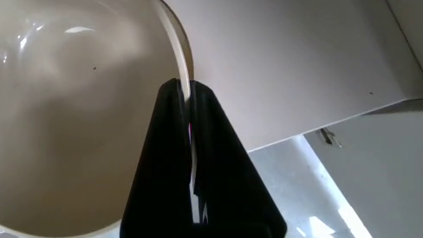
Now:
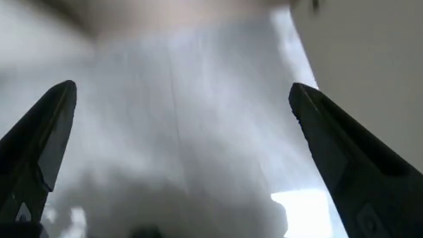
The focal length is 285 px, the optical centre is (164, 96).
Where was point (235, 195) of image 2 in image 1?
out of view
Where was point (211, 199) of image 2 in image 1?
out of view
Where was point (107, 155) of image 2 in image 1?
out of view
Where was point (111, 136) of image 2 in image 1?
out of view
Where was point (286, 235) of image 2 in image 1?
out of view
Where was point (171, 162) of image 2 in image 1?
out of view
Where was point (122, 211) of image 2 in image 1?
out of view
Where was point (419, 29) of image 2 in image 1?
out of view
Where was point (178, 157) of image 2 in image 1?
out of view
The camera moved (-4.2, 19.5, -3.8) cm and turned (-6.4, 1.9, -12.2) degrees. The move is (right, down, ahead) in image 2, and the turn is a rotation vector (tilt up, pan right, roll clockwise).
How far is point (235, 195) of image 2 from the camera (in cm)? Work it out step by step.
Match in image 1: out of view, so can't triangulate
Depth ≈ 66.0 cm
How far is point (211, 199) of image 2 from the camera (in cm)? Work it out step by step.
Match in image 1: out of view, so can't triangulate
Depth ≈ 66.8 cm
